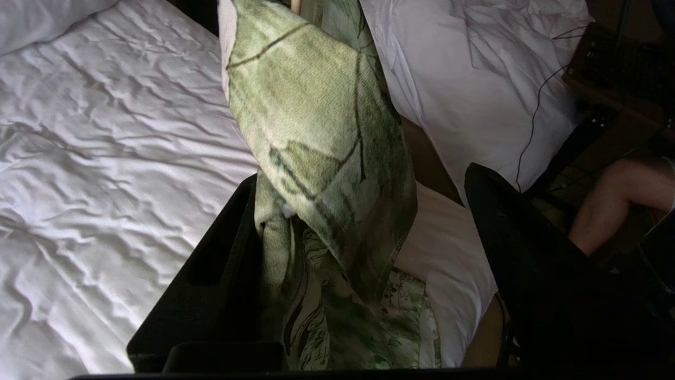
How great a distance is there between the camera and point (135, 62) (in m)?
0.755

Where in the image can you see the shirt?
[327, 159]

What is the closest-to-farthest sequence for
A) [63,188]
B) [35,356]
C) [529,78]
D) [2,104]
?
[35,356] → [63,188] → [2,104] → [529,78]

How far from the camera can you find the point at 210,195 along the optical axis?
23.02 inches

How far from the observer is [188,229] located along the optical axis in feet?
1.771

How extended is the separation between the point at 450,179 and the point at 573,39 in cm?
69.6

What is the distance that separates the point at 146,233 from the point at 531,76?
1.141 metres

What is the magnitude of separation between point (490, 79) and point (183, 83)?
34.30 inches

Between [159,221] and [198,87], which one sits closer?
[159,221]

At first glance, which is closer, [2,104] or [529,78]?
[2,104]

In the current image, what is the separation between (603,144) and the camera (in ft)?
3.890

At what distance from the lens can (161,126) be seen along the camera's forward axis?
653 mm

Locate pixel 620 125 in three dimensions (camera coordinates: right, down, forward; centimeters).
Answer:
(91.3, -22.4, 108.1)

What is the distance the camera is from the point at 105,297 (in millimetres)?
449

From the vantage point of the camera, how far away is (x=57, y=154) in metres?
0.564

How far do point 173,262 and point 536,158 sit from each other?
108.3 cm

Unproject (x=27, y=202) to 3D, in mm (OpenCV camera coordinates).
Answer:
(-466, 12, 506)

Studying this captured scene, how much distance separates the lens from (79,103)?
645 millimetres
